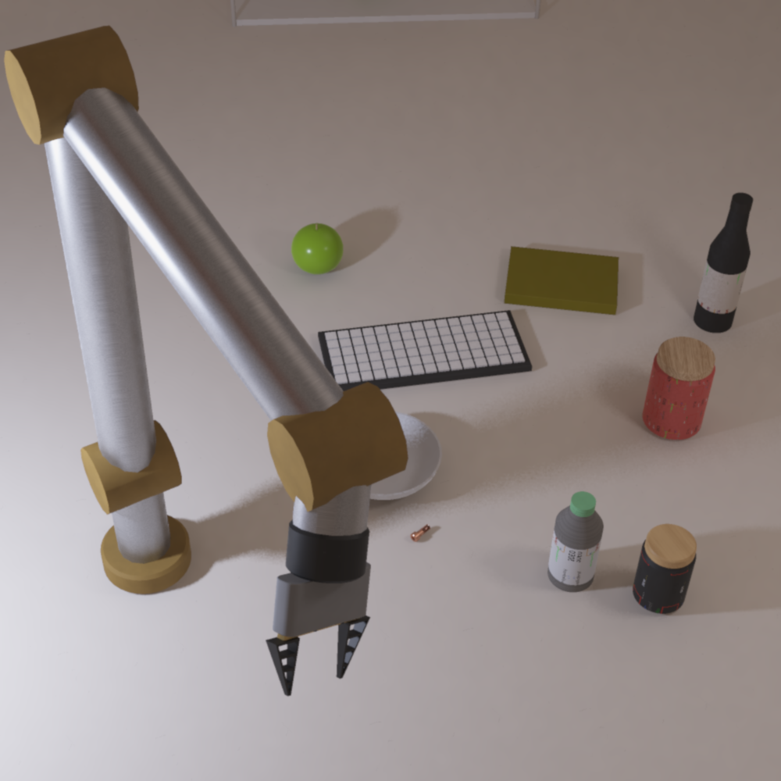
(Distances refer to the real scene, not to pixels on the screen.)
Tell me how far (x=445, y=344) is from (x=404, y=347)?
6.1 cm

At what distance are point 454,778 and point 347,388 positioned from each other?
0.631 meters

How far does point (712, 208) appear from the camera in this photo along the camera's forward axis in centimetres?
226.5

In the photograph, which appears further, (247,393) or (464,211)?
(464,211)

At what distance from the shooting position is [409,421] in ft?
6.023

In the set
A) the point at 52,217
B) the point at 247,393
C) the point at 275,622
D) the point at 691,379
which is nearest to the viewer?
the point at 275,622

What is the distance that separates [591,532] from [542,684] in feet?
0.627

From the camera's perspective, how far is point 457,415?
1.894 meters

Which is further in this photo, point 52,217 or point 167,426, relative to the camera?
point 52,217

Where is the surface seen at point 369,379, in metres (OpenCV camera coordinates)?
(-0.030, -0.015, 1.922)

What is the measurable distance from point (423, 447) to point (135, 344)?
54.1cm

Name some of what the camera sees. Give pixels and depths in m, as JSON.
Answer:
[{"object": "box", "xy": [562, 280], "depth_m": 2.085}, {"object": "jar", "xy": [665, 568], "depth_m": 1.585}]

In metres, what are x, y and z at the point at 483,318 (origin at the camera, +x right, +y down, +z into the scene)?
(0.142, -0.111, 2.022)

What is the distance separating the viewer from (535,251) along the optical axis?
213.9 centimetres

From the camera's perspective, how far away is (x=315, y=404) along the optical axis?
111.5 centimetres

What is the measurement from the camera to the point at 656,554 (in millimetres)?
1580

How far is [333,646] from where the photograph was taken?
5.260 ft

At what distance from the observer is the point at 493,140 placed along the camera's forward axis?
2407 millimetres
